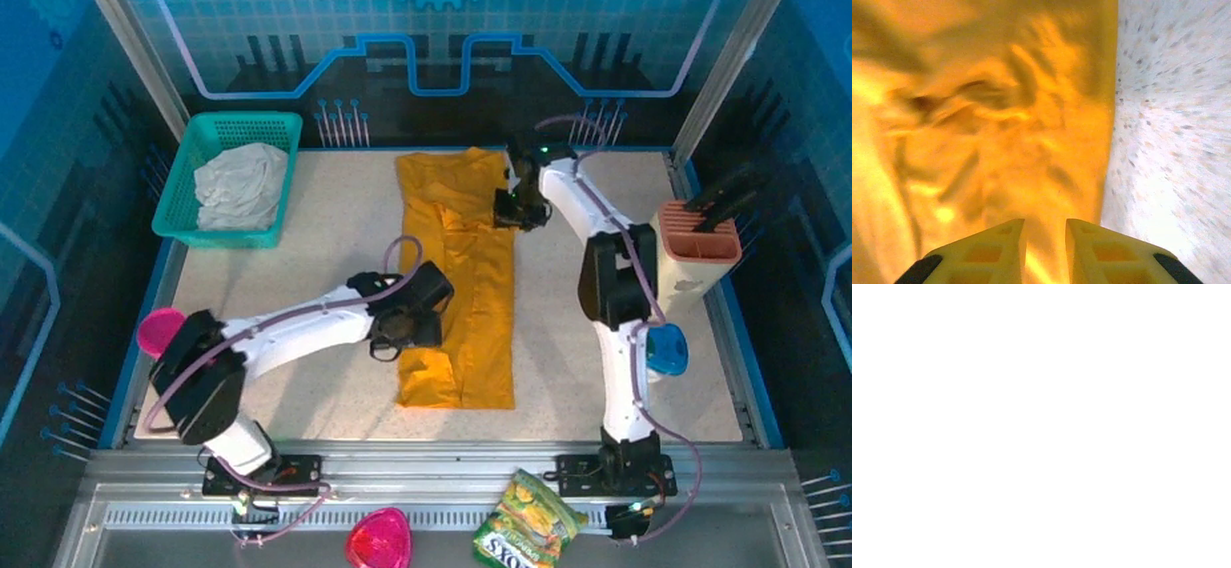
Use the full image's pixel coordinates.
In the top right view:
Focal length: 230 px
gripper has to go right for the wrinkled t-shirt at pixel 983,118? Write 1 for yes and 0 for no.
0

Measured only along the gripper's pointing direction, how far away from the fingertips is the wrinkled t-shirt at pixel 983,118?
69 mm

